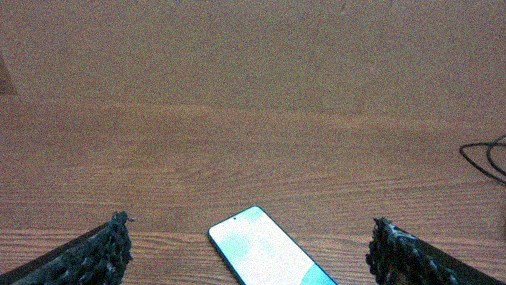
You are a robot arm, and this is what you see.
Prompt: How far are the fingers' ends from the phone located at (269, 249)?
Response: 199 millimeters.

